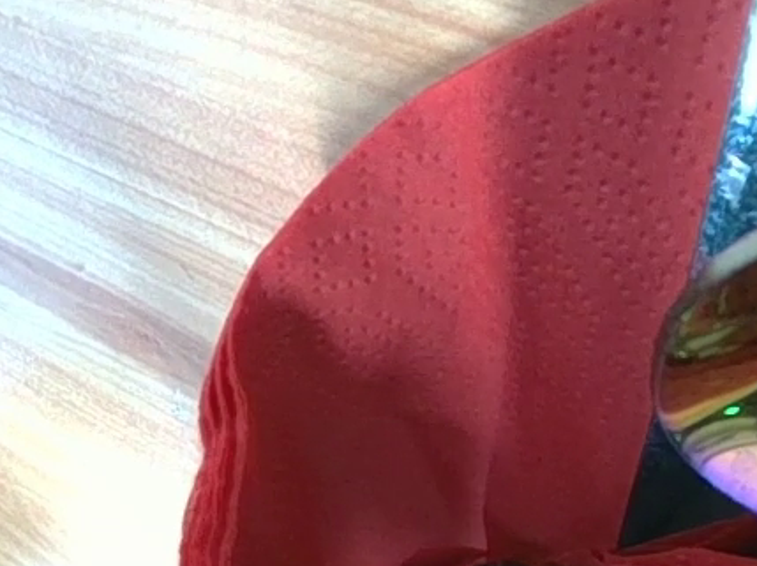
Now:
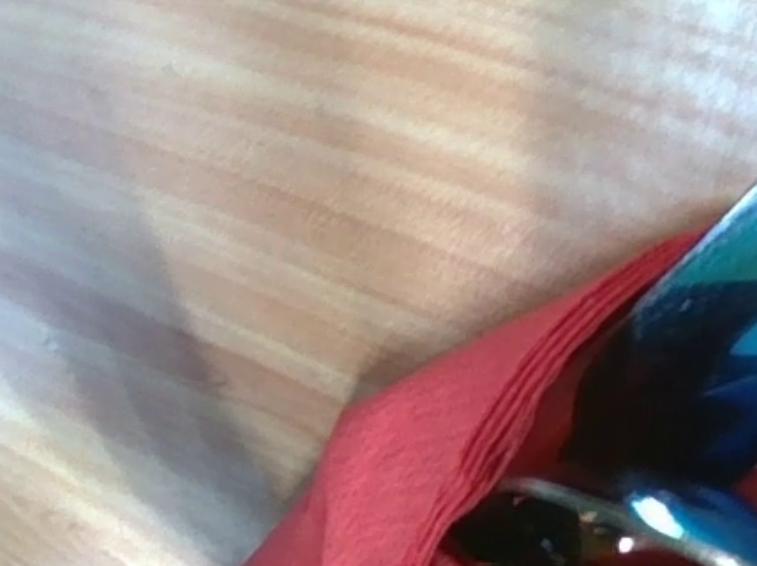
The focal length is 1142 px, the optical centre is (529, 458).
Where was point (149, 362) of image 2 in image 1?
hidden
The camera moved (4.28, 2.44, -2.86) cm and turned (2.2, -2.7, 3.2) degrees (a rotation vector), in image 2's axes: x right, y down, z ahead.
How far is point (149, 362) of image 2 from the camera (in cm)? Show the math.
Match in image 1: hidden, so can't triangulate
Depth ~ 19.5 cm
